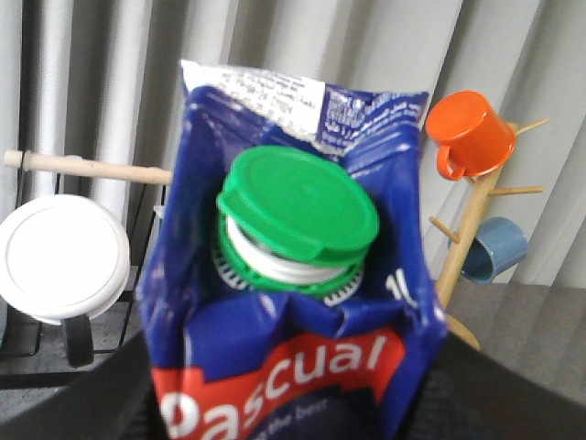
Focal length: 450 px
Operator: Is the carton at x=293, y=322 less than 9 centimetres from where the fingers end? Yes or no?
Robot: Yes.
